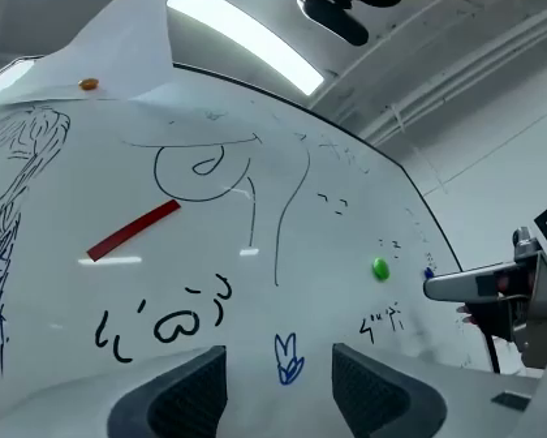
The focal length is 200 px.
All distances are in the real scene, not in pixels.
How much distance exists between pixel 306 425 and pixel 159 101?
0.40m

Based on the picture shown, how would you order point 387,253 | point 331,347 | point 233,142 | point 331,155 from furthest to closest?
point 331,155
point 387,253
point 233,142
point 331,347

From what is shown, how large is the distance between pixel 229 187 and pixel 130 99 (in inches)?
7.76

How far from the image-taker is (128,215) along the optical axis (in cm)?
13.6

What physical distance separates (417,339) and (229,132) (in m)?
0.39

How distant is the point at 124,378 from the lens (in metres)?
0.07

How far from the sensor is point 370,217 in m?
0.31

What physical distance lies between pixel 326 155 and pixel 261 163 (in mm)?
167

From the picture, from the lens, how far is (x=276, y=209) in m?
0.21

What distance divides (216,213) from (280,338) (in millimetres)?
120

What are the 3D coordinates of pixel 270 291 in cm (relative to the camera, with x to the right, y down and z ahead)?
(-0.3, 5.9, 15.4)

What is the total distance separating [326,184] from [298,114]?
23.1 cm

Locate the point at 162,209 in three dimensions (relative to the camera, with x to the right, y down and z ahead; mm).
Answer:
(-93, -10, 153)

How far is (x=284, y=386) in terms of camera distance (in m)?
0.11

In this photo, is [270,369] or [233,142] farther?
[233,142]

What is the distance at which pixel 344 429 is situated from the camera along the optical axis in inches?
3.97

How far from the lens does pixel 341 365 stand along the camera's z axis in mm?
74

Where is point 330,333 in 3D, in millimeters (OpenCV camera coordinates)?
(51, 102, 154)

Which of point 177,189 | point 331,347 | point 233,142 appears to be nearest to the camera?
point 331,347

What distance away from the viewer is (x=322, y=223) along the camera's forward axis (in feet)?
0.78

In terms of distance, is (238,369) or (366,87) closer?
(238,369)

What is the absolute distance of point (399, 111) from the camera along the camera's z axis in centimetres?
174.9

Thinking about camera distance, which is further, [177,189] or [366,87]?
[366,87]
